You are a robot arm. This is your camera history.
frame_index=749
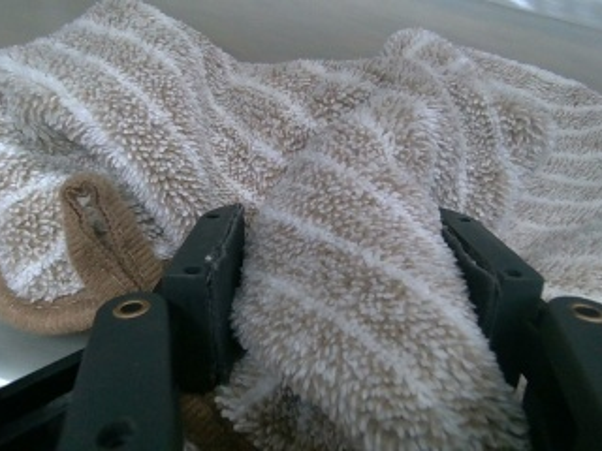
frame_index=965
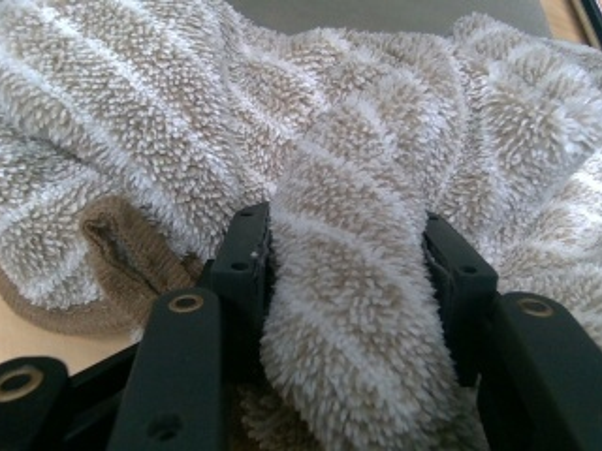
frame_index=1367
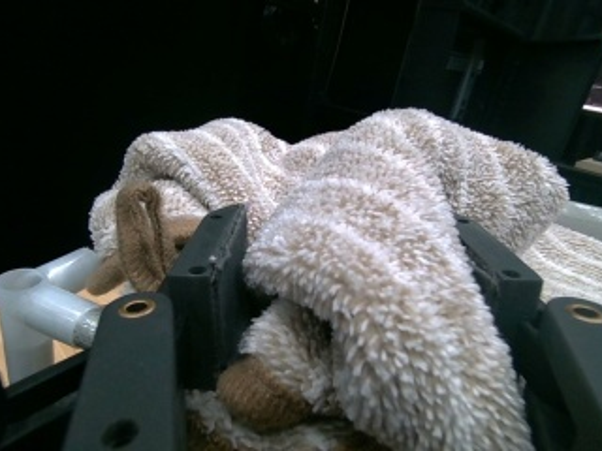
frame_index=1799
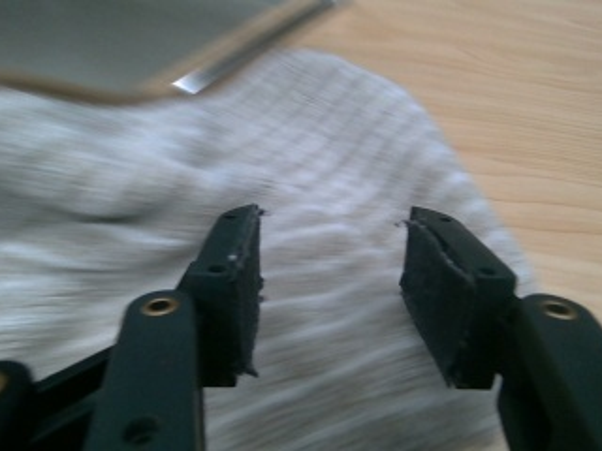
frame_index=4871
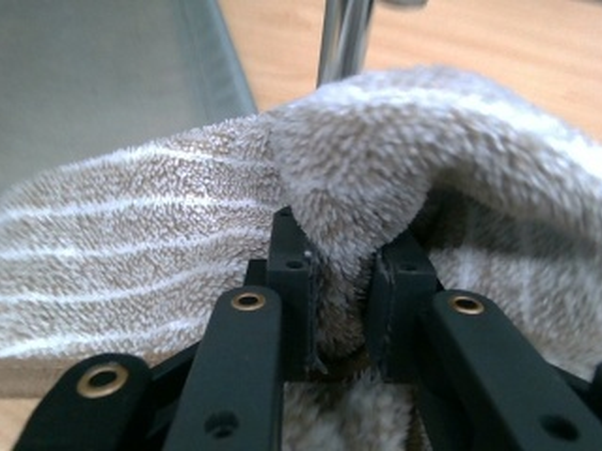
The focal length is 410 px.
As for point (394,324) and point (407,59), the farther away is point (407,59).
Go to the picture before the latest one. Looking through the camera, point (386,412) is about 9.9 centimeters away.
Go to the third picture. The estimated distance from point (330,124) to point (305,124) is 9.1 centimeters.
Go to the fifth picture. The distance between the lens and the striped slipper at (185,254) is 11.1 centimeters.
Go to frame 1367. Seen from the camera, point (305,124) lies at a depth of 153.3 centimeters.
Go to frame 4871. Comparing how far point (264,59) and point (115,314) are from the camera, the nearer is point (115,314).
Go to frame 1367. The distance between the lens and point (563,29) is 170.1 centimeters.
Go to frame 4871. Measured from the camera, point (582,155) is 7.8 centimeters away.
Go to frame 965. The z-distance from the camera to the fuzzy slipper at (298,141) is 9.9 centimeters.
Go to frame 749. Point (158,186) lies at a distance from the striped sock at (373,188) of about 5.0 centimeters.
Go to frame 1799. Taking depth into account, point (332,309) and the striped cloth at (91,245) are 8.2 centimeters apart.
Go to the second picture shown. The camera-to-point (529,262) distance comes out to 10.3 centimeters.
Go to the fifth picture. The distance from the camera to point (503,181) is 7.9 centimeters.
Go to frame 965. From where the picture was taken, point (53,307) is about 8.5 centimeters away.
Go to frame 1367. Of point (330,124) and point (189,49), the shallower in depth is point (189,49).
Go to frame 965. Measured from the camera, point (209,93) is 9.4 centimeters away.
